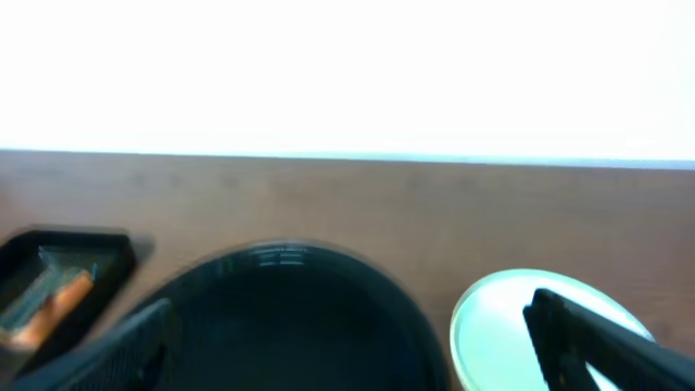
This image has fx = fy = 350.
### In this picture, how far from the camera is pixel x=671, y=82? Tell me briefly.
Around 54.9 centimeters.

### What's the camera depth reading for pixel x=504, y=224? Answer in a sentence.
It's about 51.9 centimeters away.

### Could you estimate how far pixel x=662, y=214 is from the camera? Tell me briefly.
Somewhere near 52.0 centimeters.

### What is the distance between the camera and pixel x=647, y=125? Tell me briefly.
About 59.1 centimeters.

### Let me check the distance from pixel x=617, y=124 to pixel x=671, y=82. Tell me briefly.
approx 8.8 centimeters

